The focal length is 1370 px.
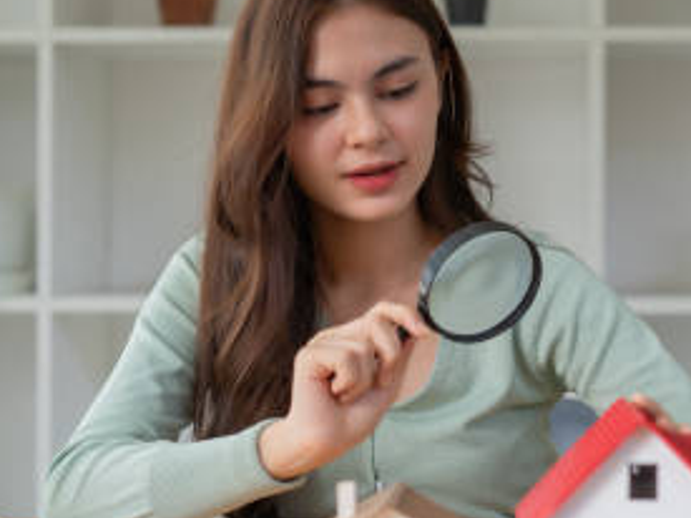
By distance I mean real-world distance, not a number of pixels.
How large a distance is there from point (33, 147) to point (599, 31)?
1.25 meters

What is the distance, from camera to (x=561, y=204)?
282 centimetres

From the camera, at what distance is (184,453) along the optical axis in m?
1.27

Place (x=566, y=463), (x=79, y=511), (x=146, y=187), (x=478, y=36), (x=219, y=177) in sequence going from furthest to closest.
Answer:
(x=146, y=187) > (x=478, y=36) > (x=219, y=177) > (x=79, y=511) > (x=566, y=463)

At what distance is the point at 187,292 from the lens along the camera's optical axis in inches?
62.8

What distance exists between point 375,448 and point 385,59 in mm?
432

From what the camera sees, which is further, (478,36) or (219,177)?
(478,36)

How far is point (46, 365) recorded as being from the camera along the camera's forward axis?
2.60m

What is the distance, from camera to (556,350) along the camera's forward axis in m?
1.56

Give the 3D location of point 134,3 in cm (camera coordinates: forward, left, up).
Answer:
(292, 44, 53)

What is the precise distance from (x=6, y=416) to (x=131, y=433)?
165 centimetres

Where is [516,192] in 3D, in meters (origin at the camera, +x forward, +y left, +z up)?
(2.83, -0.35, 0.14)

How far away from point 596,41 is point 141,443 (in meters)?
1.36

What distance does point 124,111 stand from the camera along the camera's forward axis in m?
2.93

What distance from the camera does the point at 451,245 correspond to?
1.00 m

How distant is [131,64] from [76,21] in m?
0.22

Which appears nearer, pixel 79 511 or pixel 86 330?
pixel 79 511

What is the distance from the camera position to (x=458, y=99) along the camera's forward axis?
165 centimetres

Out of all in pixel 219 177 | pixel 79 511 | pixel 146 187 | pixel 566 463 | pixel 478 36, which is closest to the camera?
pixel 566 463

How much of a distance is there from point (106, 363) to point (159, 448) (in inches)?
64.5

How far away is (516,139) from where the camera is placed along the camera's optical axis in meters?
2.82

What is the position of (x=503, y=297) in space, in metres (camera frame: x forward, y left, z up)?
(1.04, -0.12, -0.03)
